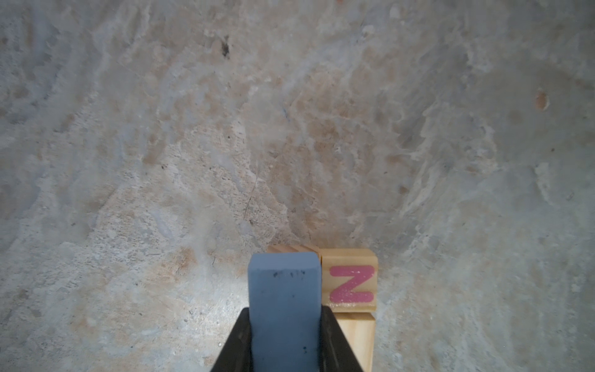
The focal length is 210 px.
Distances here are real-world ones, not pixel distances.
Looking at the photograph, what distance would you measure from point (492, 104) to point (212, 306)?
19.6 cm

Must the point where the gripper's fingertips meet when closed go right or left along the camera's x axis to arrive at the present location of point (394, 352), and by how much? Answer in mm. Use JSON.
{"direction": "right", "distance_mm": 69}

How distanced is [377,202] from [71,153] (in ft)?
0.594

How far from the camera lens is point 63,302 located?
0.131m

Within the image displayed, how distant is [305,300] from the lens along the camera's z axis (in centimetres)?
8.4

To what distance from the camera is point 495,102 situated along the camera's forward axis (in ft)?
0.382

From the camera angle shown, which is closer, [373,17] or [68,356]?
[373,17]

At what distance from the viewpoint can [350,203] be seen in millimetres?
123

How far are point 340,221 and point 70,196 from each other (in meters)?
0.161

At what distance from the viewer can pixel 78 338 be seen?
0.133 metres

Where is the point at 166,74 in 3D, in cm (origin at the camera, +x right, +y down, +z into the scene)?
(-6.7, -6.6, 11.7)

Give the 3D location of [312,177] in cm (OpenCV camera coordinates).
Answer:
(1.5, -1.2, 12.2)

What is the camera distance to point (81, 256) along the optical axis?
0.128m

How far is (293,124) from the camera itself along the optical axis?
11.9 centimetres

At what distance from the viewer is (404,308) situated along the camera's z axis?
0.128 meters

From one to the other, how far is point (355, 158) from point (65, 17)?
0.176 m

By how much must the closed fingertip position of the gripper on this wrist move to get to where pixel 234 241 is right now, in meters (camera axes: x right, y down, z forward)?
(-0.030, -0.027, 0.031)

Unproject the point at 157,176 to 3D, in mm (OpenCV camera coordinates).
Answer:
(-76, -13, 123)

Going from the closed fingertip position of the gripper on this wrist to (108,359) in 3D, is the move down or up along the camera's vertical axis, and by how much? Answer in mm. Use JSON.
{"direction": "down", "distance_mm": 45}

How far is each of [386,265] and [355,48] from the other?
11.8cm

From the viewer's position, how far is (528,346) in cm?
13.0

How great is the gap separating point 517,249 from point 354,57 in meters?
0.142

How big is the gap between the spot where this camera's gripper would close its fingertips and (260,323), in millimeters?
15
